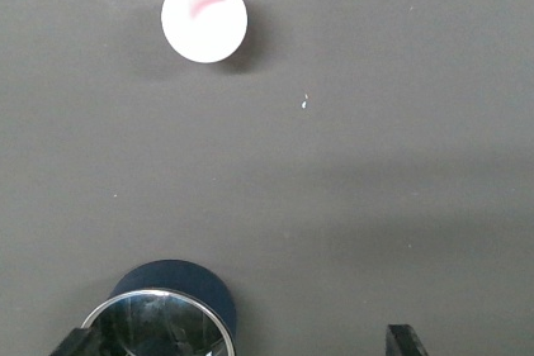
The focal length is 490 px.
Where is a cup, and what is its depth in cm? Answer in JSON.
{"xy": [204, 19], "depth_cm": 47.8}
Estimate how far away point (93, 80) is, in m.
0.532
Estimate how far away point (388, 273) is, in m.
0.593
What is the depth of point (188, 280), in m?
0.551
